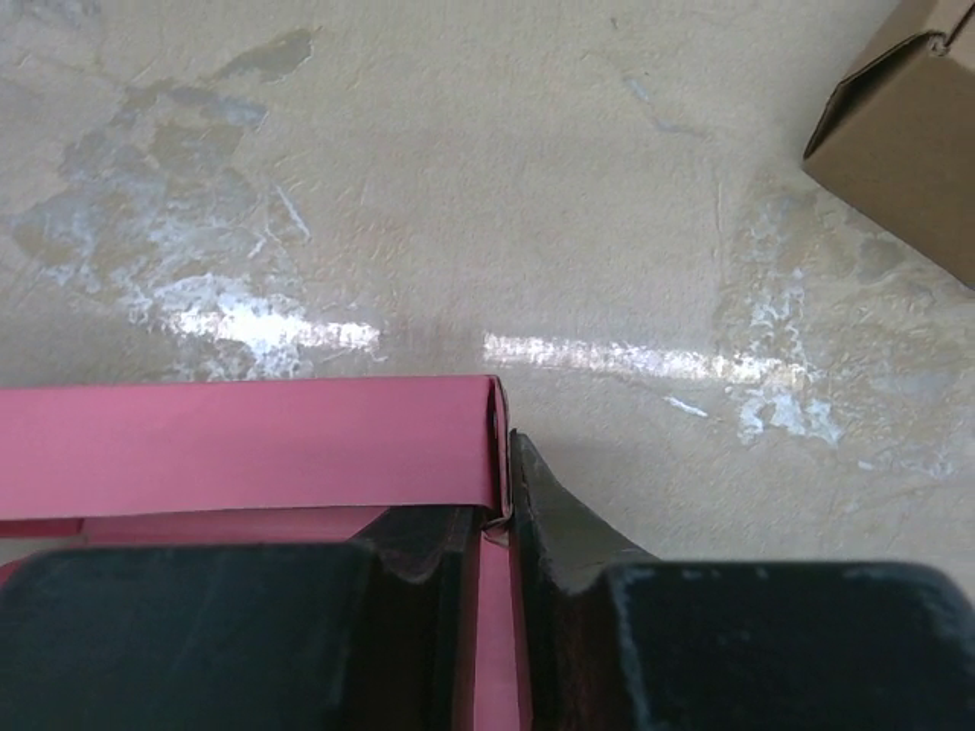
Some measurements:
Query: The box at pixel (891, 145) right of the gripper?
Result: yep
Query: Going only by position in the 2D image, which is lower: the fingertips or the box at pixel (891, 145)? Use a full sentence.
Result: The fingertips are lower in the 2D image.
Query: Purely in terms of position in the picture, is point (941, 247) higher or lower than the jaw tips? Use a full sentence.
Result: Point (941, 247) is higher in the picture.
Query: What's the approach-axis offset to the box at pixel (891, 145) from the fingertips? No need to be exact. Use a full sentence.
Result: Projected onto the approach axis, the distance from the fingertips to the box at pixel (891, 145) comes to 0.06 m.
